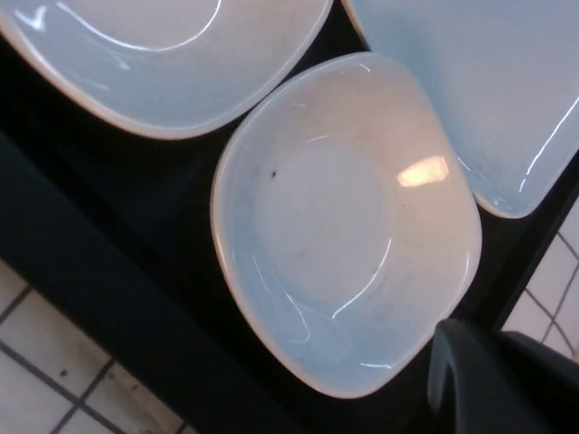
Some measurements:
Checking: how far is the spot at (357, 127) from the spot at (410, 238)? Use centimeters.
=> approximately 5.9 centimeters
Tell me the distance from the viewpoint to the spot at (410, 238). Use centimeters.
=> approximately 25.9 centimeters
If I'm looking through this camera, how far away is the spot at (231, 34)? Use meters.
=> approximately 0.209 meters
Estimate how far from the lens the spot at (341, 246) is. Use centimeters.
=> approximately 24.6 centimeters
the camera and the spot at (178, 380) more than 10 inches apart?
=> no
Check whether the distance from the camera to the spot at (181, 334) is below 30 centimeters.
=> yes
